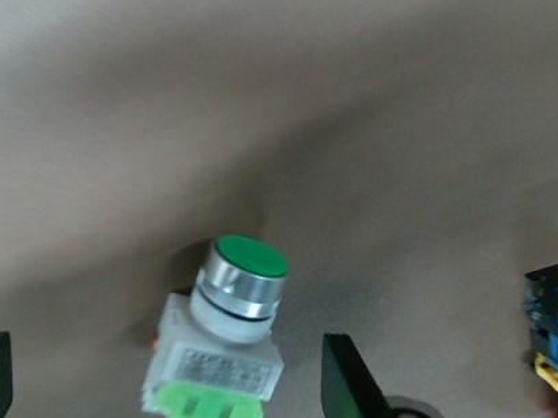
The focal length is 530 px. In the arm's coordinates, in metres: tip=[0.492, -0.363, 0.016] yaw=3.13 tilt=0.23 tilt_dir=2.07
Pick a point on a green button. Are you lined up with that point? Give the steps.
Green button: at (222, 351)
Where the gripper would land: (168, 345)
Offset right in the picture ≈ 0.016 m
Offset up in the picture ≈ -0.001 m
Picture right, in the arm's axes = (cos(yaw), sin(yaw)) = (cos(3.13), sin(3.13)) = (-1.000, 0.012)
Picture up, in the arm's axes = (-sin(yaw), cos(yaw)) = (-0.012, -1.000)
Move = offset right × picture right + offset up × picture up = 0.016 × (-1.000, 0.012) + (-0.001) × (-0.012, -1.000) = (-0.016, 0.001) m
Target = tip + move = (0.492, -0.363) + (-0.016, 0.001) = (0.476, -0.362) m
Distance to move = √((-0.016)² + 0.001²) = 0.016 m
Lined up (within 0.02 m)? 0.016 < 0.02, so yes
